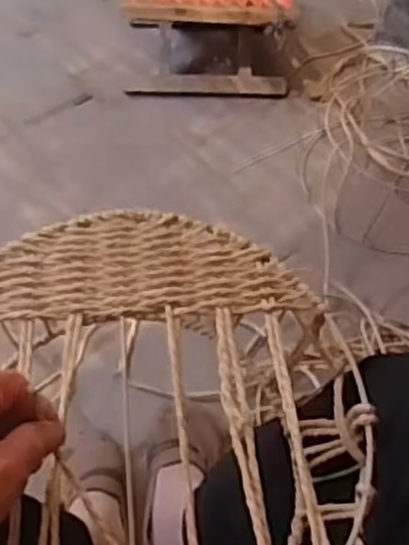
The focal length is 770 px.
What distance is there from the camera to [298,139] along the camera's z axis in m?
1.292

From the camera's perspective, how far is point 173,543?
0.816 meters

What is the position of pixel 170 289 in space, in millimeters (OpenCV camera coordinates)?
(-23, 11, 509)

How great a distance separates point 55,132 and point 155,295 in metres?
0.848

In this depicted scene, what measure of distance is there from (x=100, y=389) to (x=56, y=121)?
52.0cm

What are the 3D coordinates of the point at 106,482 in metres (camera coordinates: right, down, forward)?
(-0.107, 0.227, 0.846)

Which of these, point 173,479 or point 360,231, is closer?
point 173,479

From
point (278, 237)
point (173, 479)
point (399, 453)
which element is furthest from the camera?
point (278, 237)

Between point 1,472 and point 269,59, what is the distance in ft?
3.677

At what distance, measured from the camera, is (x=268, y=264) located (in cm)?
52.6

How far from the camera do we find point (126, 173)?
49.59 inches

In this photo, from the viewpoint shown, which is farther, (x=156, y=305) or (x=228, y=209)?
(x=228, y=209)

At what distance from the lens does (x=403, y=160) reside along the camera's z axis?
4.275ft

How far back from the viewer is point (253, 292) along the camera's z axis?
0.516 meters

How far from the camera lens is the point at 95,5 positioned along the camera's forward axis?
1.467m

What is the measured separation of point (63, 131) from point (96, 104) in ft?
0.288

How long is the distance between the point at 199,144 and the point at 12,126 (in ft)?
1.046

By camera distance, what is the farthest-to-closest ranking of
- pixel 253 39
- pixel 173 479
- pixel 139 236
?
pixel 253 39, pixel 173 479, pixel 139 236

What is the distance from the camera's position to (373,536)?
462 millimetres

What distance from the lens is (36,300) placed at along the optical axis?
49.9 centimetres

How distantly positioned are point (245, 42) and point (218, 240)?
939 millimetres

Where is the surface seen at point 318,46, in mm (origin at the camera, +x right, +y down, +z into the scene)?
(223, -445, 1500)

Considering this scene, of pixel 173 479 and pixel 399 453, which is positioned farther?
pixel 173 479
